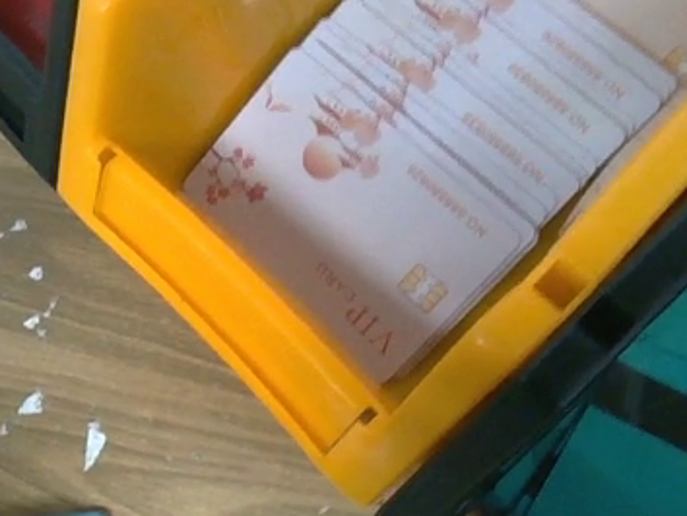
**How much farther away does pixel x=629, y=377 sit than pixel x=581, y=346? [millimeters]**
60 millimeters.

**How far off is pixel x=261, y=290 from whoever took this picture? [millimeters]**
177 millimeters.

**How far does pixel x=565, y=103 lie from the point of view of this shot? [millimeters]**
213 millimeters.

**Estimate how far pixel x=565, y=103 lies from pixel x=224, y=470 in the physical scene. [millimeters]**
137 millimeters.

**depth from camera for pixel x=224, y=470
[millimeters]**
211 millimeters.

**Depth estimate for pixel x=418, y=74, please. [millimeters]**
219 millimeters.

